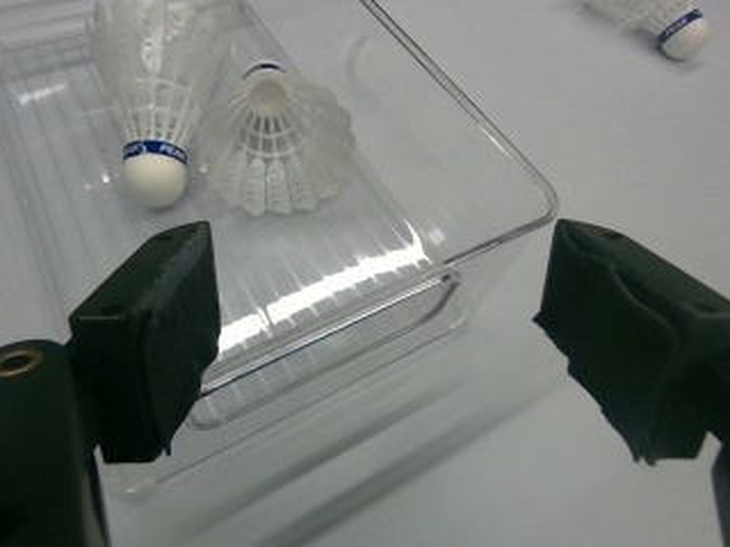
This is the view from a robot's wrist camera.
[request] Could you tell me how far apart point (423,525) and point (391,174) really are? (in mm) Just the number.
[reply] 158
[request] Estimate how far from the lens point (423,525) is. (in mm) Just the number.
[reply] 169
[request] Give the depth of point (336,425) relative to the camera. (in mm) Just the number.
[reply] 182
